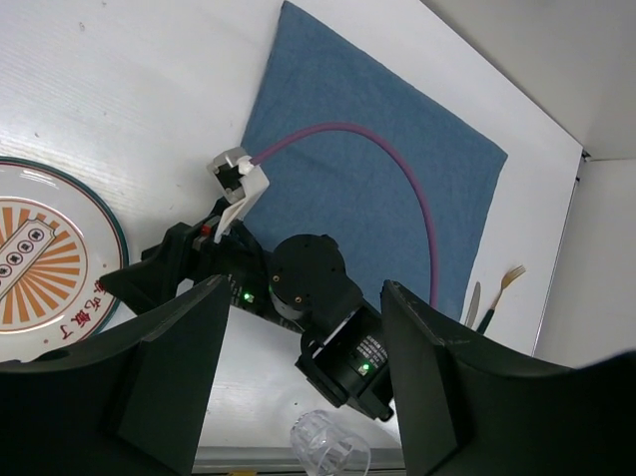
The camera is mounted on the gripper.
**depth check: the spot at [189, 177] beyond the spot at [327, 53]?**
no

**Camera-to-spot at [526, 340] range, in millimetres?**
about 835 mm

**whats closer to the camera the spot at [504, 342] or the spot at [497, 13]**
the spot at [497, 13]

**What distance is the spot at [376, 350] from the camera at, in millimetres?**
about 325 mm

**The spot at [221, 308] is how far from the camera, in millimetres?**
about 137 mm

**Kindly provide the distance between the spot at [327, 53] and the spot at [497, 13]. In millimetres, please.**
about 276 mm

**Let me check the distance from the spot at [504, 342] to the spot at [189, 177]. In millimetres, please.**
about 692 mm

